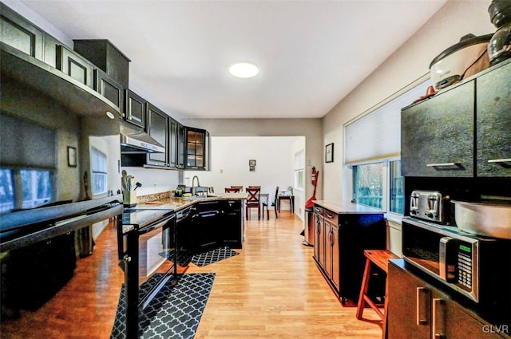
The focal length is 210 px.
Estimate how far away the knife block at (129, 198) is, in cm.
252.9
